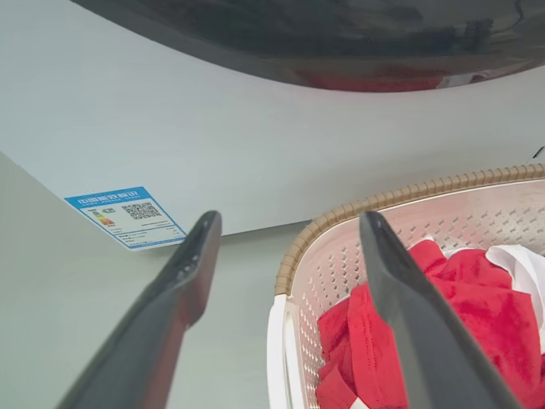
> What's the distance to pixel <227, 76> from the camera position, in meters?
0.211
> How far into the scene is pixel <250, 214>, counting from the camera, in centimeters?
36.0
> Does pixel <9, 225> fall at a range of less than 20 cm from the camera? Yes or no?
no
